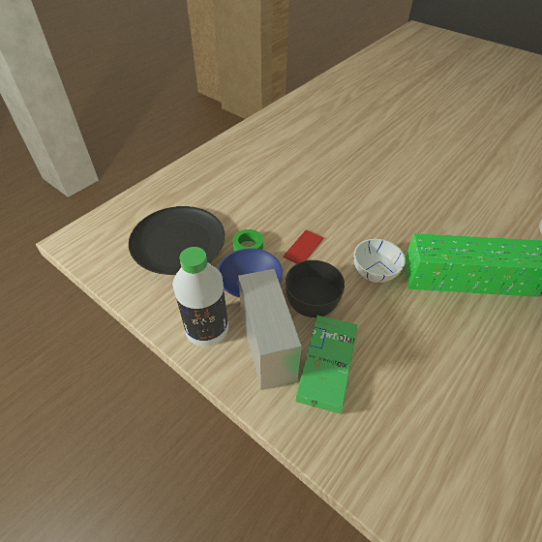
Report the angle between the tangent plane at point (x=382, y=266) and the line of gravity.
90°.

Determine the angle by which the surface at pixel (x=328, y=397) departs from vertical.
89°.

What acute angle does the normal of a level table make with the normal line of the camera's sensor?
41°.

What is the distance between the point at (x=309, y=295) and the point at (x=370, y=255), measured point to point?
5.1 inches.

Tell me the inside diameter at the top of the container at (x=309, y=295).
3.2 inches.

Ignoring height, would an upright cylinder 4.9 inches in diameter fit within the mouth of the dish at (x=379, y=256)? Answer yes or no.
No.

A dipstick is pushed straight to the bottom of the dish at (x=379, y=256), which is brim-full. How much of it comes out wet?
0.9 inches.

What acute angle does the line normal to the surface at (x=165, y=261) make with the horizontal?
89°.

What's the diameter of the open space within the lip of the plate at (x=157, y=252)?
6.0 inches.

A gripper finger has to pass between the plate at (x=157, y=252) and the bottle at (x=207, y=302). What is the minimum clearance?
2.7 inches.

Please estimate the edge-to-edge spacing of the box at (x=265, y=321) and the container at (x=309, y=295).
0.8 inches.

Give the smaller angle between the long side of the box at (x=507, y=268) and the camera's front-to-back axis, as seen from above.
86°.

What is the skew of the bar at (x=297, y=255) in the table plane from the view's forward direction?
33°.

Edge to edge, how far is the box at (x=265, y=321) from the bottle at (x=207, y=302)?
0.8 inches.

